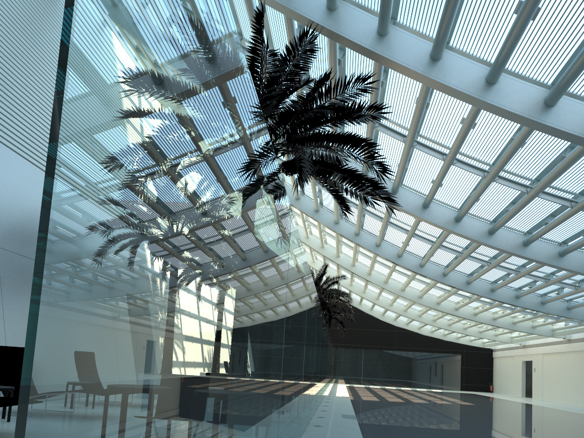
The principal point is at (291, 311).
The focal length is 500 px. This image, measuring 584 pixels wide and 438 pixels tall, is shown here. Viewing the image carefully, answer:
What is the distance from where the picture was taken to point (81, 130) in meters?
1.03

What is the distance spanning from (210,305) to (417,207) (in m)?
12.7

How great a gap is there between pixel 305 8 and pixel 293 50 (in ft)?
2.18

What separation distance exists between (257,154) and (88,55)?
6.59ft

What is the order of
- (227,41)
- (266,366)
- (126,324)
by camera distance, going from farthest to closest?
1. (266,366)
2. (227,41)
3. (126,324)

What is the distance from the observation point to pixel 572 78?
6.96 meters

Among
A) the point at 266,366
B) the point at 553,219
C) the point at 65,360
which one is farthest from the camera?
the point at 553,219

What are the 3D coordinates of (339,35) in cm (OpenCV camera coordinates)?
(77, -454, 819)

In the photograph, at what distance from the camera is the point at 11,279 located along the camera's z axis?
1064 cm

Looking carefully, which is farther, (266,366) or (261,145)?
(266,366)

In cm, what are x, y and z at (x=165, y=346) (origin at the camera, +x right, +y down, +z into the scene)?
(-40, 11, 159)

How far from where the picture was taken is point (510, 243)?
13495mm

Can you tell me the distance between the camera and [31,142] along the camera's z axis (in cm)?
1237

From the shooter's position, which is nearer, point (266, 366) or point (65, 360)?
point (65, 360)

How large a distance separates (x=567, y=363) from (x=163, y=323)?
90.3 ft

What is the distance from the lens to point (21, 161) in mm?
11795

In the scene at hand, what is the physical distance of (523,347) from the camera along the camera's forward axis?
31.0 m

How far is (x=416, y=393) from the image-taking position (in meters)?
28.1

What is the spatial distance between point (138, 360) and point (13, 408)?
9.43 meters

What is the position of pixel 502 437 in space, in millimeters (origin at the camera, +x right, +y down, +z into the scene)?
(4070, 2437, 9603)

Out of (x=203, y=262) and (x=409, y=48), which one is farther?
(x=409, y=48)

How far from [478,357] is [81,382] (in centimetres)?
3905

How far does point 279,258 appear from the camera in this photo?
4.20 meters
